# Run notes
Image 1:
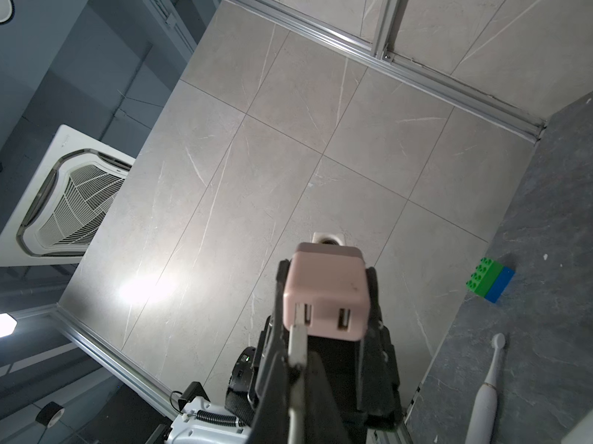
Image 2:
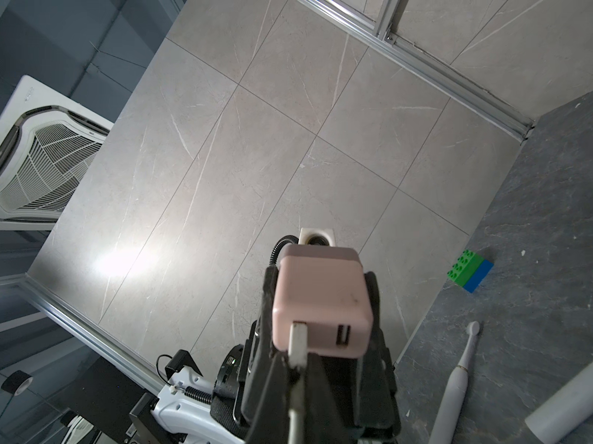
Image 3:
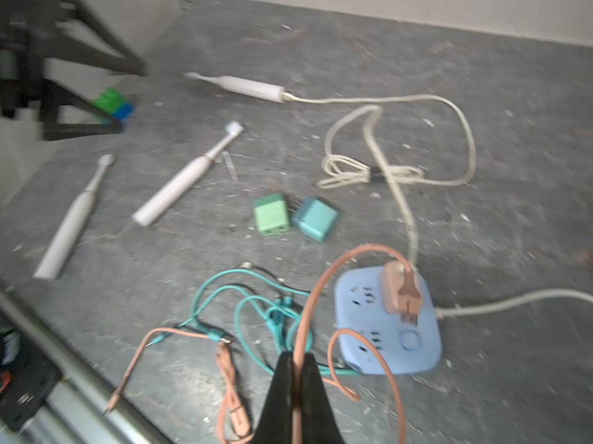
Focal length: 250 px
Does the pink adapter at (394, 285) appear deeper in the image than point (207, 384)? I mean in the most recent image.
No
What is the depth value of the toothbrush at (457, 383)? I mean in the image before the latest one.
14.6 inches, roughly.
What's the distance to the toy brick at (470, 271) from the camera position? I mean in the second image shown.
Maybe 18.1 inches.
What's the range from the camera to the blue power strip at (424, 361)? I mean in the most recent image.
The depth is 9.3 inches.
